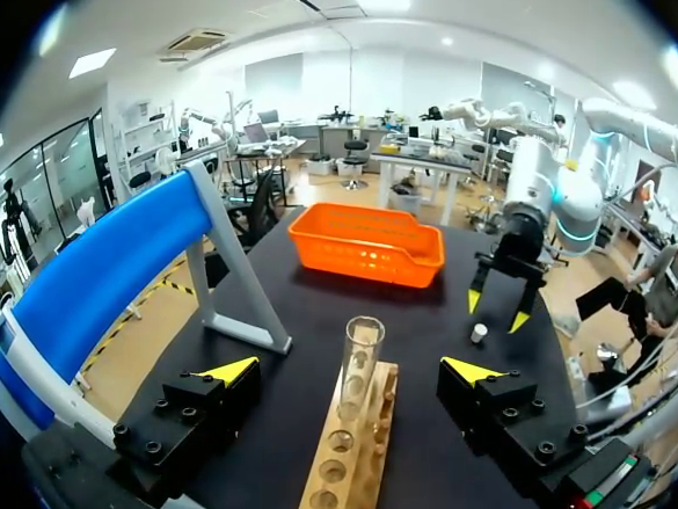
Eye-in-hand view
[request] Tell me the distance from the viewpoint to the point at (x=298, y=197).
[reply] Estimated at 292.0 centimeters.
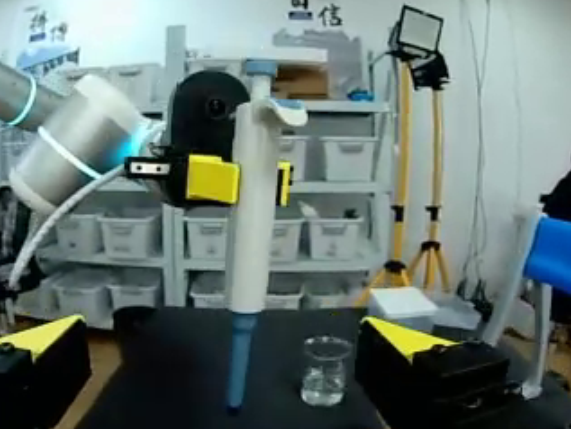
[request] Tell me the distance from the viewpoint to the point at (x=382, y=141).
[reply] Estimated at 222.5 centimeters.
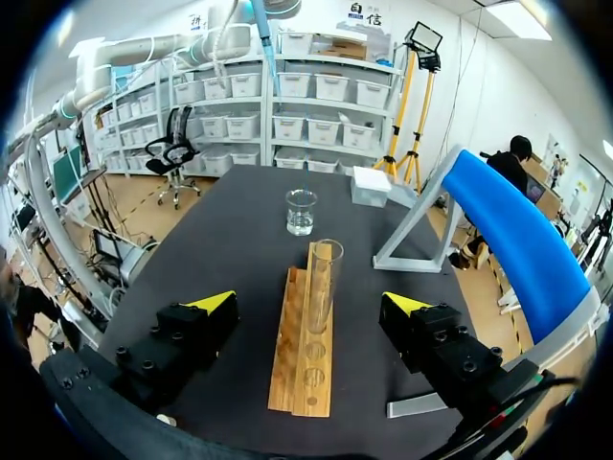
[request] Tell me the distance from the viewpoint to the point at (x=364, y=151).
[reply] Estimated at 176.4 centimeters.
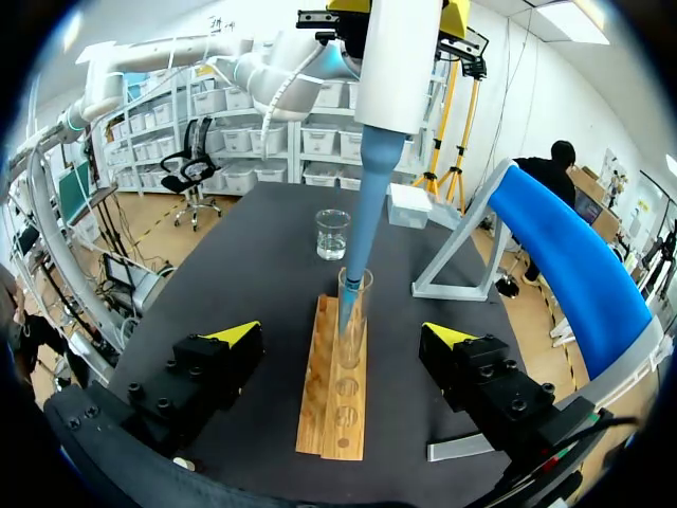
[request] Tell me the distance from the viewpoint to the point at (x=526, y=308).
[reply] Estimated at 129.2 centimeters.
